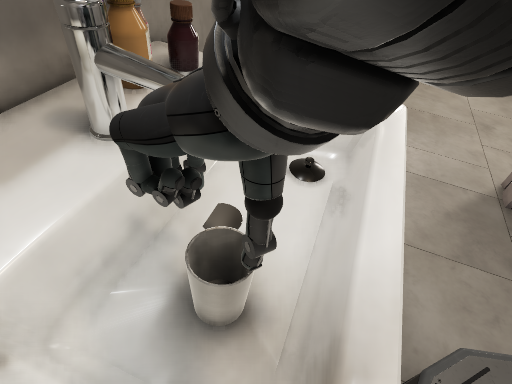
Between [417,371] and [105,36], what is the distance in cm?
126.5

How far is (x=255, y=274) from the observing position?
0.372 meters

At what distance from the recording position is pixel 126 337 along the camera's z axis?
305 millimetres

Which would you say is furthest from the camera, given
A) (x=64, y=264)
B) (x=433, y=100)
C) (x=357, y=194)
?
(x=433, y=100)

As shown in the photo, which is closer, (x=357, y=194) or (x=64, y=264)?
(x=64, y=264)

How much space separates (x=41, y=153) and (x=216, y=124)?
319 millimetres

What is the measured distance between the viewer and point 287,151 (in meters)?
0.120

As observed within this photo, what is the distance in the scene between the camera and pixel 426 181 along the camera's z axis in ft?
5.927

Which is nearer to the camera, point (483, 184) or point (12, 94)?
point (12, 94)

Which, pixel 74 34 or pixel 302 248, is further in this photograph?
pixel 302 248

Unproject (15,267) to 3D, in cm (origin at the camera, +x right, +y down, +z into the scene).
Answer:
(-19.7, 6.2, 25.2)

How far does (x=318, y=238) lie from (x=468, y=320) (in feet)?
3.803

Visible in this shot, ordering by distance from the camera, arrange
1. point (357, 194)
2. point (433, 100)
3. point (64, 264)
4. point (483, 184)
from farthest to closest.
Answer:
point (433, 100) > point (483, 184) > point (357, 194) > point (64, 264)

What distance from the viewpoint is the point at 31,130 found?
37.6cm

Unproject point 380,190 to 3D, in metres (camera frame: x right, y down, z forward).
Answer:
(0.147, -0.002, 0.364)

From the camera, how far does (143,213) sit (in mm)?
388

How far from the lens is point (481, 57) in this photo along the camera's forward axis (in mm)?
63

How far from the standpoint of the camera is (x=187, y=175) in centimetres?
21.2

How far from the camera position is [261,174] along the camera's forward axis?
19.3 cm

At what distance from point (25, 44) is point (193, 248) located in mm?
359

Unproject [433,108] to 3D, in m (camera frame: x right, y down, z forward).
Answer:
(1.455, -0.684, 2.526)

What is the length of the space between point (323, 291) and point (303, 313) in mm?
32

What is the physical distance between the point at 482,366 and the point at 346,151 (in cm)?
74.8
